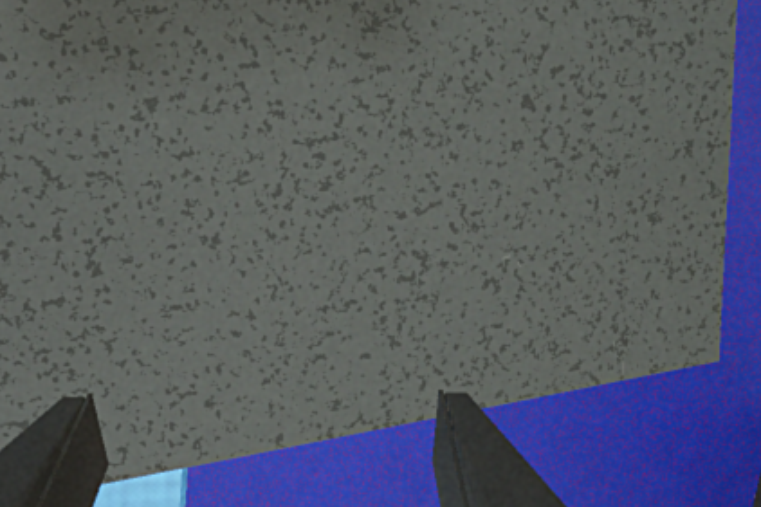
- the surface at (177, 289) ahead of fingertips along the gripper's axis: 10.1 cm
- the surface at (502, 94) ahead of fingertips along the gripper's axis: 13.9 cm
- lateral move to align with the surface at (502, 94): 7.0 cm to the right
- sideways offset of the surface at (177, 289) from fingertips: 4.1 cm to the left
